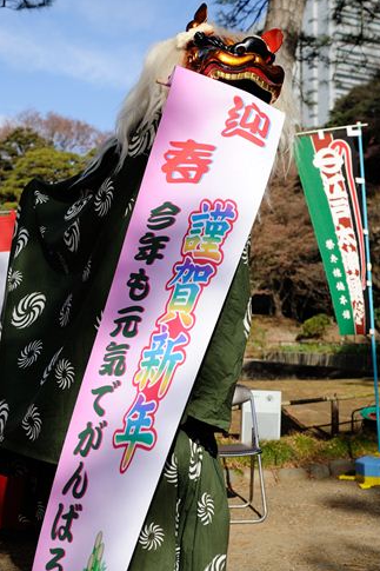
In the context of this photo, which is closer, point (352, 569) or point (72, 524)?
point (72, 524)

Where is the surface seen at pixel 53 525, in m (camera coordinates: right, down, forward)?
(-0.43, 0.76, 2.17)

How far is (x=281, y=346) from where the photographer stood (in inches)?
915

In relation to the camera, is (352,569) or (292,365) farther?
(292,365)

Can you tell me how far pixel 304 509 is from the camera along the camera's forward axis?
195 inches

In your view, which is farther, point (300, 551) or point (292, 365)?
point (292, 365)

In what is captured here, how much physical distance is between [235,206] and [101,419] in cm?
84

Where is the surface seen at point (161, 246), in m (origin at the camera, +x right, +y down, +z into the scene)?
(-0.09, -0.13, 2.33)

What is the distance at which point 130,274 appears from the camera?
232 cm

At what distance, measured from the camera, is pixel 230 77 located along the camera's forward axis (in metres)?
2.54

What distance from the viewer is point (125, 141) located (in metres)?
2.65

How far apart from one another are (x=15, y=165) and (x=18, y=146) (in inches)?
46.8

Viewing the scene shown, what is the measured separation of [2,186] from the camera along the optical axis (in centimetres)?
2216

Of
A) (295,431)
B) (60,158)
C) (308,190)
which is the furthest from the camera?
(60,158)

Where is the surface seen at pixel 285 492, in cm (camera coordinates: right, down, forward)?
(74, 160, 539)

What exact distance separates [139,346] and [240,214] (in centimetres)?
57

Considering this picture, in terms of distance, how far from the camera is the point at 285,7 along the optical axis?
6714 mm

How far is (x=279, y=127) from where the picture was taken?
2545 mm

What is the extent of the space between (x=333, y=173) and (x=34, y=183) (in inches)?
128

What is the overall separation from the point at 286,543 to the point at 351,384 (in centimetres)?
993

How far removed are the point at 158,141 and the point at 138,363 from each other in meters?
0.77

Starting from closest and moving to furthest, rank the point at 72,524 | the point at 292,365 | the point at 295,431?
the point at 72,524 → the point at 295,431 → the point at 292,365

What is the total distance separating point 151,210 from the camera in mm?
2372
